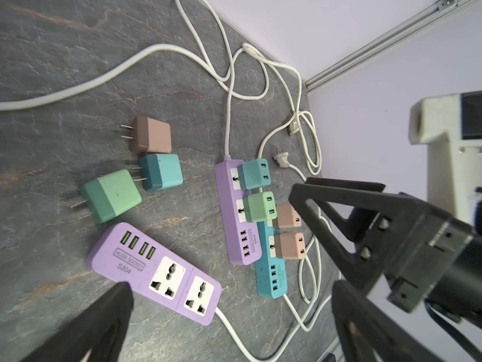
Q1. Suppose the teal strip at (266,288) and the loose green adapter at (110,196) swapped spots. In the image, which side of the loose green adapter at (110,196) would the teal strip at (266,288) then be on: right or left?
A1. left

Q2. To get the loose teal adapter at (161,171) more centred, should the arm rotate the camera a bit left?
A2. yes

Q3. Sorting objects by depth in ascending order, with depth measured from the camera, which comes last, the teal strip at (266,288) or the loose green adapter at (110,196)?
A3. the teal strip

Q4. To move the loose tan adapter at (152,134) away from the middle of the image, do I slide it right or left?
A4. left

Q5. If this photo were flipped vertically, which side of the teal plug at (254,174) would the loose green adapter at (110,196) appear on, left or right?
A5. left

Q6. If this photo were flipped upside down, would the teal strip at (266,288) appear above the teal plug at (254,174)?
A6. yes

